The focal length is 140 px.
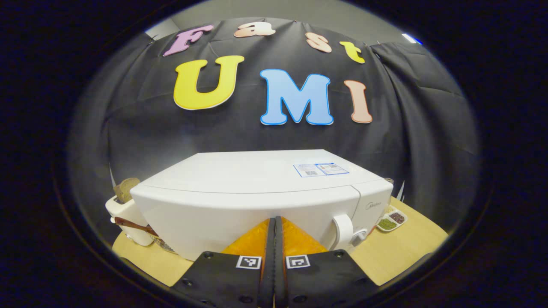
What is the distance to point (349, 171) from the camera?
0.223 metres

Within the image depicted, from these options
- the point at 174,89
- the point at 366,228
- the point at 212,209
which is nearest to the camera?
the point at 212,209

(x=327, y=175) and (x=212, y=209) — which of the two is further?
(x=327, y=175)

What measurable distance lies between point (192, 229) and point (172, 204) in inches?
1.97

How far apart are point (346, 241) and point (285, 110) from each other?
0.613m

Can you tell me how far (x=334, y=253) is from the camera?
0.205 feet

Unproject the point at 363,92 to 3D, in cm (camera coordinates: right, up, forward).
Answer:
(56.8, 47.3, 64.5)

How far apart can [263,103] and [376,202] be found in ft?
1.948

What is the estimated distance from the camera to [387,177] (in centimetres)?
71.3

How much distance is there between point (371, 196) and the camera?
151 millimetres

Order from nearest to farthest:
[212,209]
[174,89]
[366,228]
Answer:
1. [212,209]
2. [366,228]
3. [174,89]

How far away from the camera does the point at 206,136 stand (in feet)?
1.834

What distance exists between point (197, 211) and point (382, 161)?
97.6cm

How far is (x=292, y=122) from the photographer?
62.5 cm

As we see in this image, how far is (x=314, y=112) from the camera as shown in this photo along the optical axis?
2.065 feet

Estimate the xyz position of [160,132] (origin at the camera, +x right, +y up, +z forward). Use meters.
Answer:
(-0.554, 0.135, 0.484)

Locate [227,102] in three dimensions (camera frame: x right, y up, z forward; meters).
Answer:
(-0.210, 0.282, 0.551)

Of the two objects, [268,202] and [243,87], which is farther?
[243,87]

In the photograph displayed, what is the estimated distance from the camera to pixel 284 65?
0.551m

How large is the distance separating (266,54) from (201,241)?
0.841 meters

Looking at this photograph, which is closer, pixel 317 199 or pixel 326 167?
pixel 317 199

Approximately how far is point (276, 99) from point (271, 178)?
51.5 cm

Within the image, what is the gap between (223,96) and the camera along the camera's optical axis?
53.0 cm
